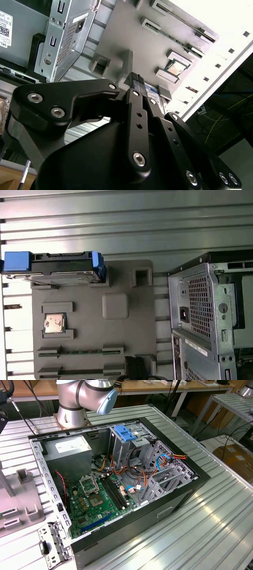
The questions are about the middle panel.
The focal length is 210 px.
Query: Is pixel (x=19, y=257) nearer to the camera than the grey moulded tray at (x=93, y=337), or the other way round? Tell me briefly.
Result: The nearer one is pixel (x=19, y=257).
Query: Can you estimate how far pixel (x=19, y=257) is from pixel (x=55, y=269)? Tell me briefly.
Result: I get 4.0 cm.
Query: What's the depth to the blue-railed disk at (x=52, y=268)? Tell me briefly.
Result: Maybe 21.6 cm.
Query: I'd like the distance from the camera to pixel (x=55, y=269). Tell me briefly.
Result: Somewhere near 21.6 cm.
